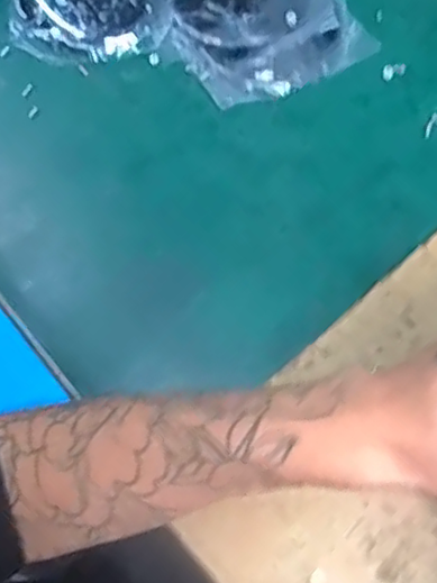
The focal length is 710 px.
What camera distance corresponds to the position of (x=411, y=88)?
0.486 meters

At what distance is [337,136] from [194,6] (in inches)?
5.60

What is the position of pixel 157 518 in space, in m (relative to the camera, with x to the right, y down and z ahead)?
(-0.026, 0.101, 0.318)

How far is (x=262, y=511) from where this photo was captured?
14.91 inches

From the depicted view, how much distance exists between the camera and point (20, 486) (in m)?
0.320

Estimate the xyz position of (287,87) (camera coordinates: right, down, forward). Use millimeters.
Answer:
(49, -140, 491)

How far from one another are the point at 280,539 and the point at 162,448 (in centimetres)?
11.1

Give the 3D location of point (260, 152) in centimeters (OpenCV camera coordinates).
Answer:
(2.9, -9.3, 47.7)

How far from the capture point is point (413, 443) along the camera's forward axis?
251 mm

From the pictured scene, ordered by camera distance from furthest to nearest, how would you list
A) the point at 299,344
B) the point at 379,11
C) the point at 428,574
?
the point at 379,11
the point at 299,344
the point at 428,574

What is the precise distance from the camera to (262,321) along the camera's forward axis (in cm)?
42.2

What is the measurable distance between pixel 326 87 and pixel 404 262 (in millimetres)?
144

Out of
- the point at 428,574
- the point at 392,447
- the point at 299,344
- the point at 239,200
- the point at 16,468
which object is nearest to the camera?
the point at 392,447

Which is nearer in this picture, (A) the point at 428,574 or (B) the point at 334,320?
(A) the point at 428,574

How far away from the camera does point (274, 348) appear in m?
0.412

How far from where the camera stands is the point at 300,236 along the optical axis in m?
0.445

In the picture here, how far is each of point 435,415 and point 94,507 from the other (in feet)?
0.506

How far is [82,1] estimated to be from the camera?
20.55 inches

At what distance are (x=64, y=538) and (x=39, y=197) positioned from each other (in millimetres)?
234

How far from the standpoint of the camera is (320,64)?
0.491m

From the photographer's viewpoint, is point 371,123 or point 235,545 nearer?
point 235,545

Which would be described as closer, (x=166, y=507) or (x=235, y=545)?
(x=166, y=507)

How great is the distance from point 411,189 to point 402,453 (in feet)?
0.784
